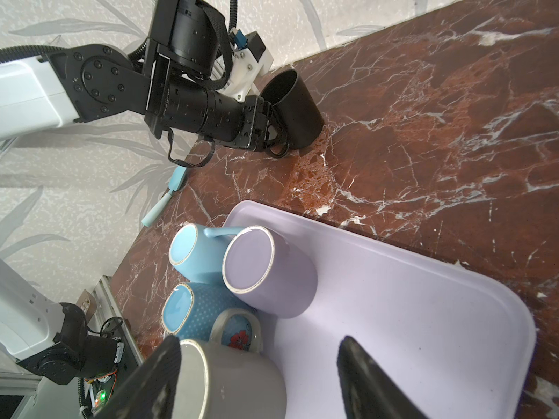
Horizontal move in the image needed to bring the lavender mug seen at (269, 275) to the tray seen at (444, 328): right.
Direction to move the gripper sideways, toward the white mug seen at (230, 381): left.
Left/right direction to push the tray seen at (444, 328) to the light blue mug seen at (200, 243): left.
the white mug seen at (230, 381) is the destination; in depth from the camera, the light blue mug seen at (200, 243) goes closer
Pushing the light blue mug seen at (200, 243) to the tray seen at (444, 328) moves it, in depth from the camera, closer
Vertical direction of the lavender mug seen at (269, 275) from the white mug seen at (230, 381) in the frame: up
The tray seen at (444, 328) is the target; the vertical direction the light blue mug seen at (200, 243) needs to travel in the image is down.
